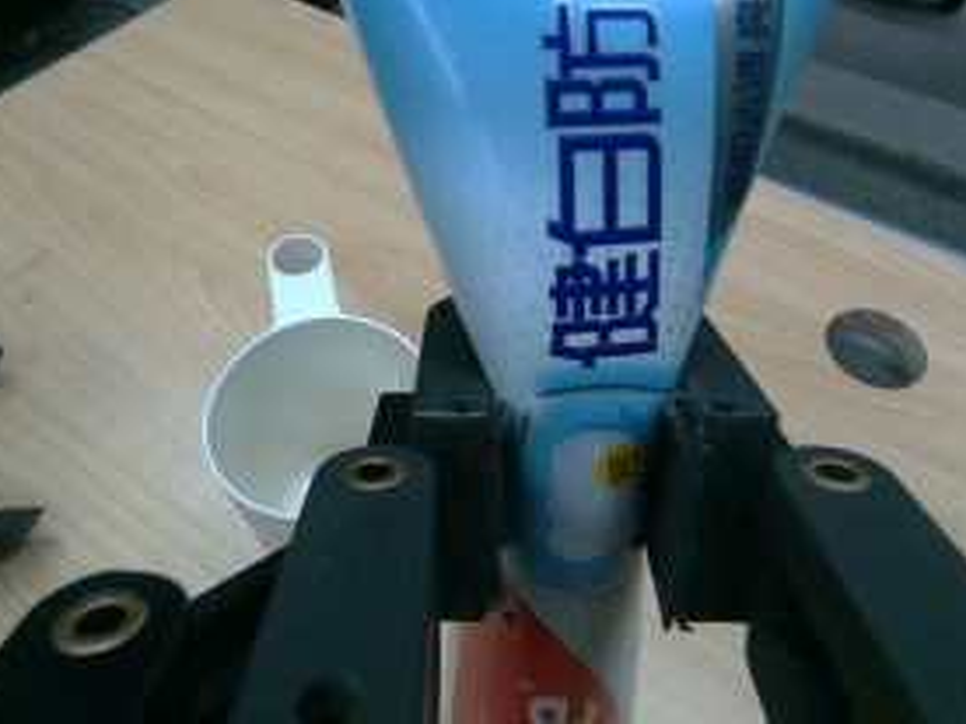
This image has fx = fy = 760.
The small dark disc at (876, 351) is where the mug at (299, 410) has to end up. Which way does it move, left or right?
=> right
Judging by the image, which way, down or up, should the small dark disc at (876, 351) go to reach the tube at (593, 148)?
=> up
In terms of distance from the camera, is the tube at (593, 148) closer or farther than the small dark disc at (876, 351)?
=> closer
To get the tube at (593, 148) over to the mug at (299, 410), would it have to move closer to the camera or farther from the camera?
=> farther
